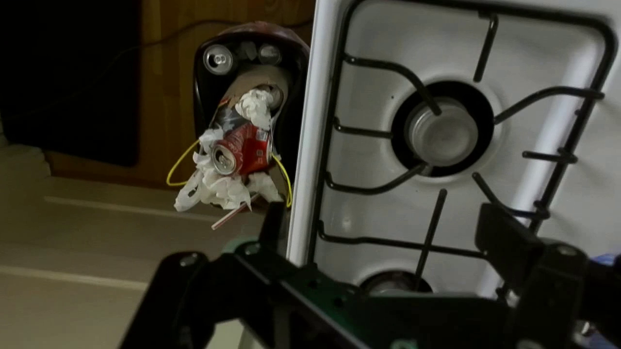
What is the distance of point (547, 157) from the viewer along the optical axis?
13.22 inches

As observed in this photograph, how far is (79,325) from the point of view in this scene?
0.844 metres

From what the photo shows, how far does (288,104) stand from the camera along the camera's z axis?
657 millimetres

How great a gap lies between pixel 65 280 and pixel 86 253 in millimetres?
116

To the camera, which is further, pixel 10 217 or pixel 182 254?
pixel 10 217

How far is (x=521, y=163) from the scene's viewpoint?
363 mm

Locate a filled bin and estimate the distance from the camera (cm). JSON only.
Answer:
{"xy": [242, 146], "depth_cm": 60.8}

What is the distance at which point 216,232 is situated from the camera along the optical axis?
125.2cm

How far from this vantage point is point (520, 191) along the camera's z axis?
374 millimetres

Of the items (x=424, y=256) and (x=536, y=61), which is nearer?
(x=536, y=61)

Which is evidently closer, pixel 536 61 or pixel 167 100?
pixel 536 61

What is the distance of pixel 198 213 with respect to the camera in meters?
1.345

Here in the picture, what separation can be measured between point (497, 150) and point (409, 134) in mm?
92

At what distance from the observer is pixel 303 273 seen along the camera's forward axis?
9.5 cm

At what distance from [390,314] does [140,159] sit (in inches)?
59.21

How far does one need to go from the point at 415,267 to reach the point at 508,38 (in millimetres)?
262

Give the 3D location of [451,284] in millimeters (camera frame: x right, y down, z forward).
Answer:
(168, 132, 432)

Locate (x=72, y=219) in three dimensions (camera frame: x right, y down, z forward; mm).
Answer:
(-815, 149, 1209)
